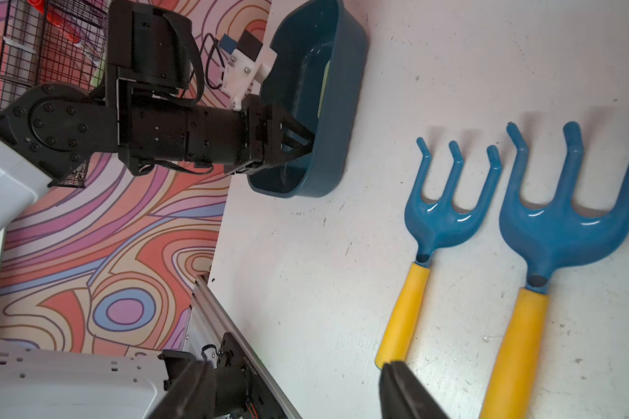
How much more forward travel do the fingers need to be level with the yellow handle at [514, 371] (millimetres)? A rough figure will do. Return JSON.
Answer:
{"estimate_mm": 78}
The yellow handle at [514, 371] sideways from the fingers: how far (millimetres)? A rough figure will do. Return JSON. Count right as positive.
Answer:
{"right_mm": 147}
